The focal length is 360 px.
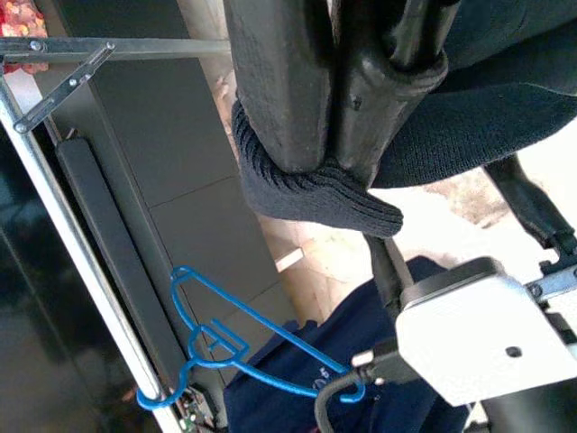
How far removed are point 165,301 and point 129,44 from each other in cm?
62.5

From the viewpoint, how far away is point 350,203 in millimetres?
73

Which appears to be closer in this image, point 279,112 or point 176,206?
point 279,112

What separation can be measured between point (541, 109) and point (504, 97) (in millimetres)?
12

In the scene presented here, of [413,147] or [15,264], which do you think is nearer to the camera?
[413,147]

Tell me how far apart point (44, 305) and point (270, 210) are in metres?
1.05

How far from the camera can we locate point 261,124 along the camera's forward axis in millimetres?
65

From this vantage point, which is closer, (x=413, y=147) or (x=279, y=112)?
(x=279, y=112)

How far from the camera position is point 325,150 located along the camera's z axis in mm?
68

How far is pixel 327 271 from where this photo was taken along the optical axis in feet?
4.02

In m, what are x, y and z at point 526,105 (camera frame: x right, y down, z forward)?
(0.075, -0.036, 0.113)

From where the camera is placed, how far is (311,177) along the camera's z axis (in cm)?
7.0

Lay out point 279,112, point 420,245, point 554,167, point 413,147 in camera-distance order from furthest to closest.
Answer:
point 420,245 > point 554,167 > point 413,147 > point 279,112

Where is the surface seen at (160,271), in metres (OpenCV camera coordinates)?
(-0.317, 0.126, 0.886)

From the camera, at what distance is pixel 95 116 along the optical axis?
0.84 meters

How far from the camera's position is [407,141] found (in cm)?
11.1

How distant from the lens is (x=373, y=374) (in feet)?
0.55

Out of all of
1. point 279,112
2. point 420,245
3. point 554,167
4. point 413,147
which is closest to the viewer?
point 279,112

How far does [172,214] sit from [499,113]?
0.85 m

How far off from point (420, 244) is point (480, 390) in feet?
2.84

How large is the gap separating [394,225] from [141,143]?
88.5cm

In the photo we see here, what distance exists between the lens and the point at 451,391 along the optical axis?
0.15m

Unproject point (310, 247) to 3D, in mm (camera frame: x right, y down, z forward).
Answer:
(73, 94, 1239)
